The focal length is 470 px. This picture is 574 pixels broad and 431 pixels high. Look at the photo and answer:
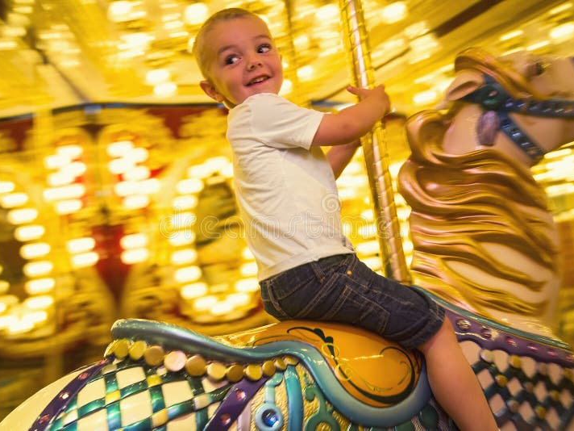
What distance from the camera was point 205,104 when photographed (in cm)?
281

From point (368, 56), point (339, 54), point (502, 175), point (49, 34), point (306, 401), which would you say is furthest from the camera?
point (339, 54)

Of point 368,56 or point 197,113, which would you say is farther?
point 197,113

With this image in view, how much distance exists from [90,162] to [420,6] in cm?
181

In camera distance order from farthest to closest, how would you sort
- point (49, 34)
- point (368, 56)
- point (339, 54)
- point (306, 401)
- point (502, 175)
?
1. point (339, 54)
2. point (49, 34)
3. point (368, 56)
4. point (502, 175)
5. point (306, 401)

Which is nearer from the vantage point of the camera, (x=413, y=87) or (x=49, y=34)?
(x=49, y=34)

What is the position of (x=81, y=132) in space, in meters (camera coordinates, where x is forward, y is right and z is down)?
(2.51, -1.10, -0.44)

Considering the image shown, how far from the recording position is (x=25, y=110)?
246cm

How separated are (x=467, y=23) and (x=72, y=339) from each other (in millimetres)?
2459

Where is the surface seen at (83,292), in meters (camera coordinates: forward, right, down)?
(2.43, -1.06, 0.40)

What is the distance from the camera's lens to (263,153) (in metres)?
1.01

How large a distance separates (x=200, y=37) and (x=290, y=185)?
0.42 meters

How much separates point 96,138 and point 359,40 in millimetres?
1738

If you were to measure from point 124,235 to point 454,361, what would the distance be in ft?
6.65

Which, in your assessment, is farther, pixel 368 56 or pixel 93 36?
pixel 93 36

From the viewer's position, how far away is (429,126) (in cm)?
115

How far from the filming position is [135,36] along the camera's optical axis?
2255 millimetres

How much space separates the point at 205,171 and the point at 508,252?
76.8 inches

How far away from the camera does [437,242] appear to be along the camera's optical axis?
1.11 m

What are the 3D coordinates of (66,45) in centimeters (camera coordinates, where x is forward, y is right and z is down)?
(225, -106, -81)

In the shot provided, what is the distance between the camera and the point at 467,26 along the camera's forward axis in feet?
7.21

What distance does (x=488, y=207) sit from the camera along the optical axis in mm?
1093

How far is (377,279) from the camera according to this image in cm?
93
